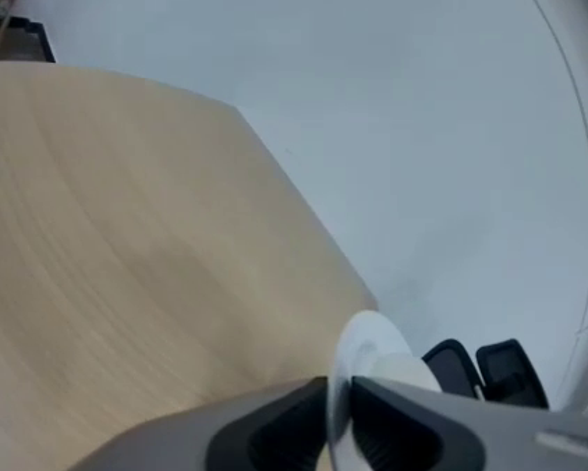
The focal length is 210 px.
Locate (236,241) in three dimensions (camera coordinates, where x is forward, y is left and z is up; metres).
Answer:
(0.334, 0.091, -0.009)

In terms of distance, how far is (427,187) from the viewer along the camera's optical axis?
26.59 inches

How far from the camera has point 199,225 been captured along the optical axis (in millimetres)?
291

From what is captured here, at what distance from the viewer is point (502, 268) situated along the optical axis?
699 millimetres

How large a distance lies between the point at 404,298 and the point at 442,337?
0.412 metres

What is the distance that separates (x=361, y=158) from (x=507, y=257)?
82.1cm

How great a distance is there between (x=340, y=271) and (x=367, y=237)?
0.676 ft

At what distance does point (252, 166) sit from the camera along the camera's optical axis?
0.554m

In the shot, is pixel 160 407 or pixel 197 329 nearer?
pixel 160 407

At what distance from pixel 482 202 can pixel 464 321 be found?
650 millimetres

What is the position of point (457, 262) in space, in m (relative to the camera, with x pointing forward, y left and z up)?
(0.740, -0.704, -0.093)

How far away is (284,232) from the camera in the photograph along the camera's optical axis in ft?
1.623

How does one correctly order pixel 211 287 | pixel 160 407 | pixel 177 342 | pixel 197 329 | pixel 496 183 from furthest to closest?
pixel 496 183
pixel 211 287
pixel 197 329
pixel 177 342
pixel 160 407

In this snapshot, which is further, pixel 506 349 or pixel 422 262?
pixel 422 262

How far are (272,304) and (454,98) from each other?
85.6cm

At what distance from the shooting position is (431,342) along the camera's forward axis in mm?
914

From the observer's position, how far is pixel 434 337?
90.1 cm

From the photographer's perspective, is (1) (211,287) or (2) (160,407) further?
(1) (211,287)

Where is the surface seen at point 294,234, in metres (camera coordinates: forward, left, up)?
(0.530, -0.002, 0.002)

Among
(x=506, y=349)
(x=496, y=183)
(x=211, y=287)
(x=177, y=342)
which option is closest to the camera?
(x=177, y=342)

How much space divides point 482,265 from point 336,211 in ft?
2.358

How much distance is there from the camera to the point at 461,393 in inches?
16.93

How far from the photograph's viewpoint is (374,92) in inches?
24.10
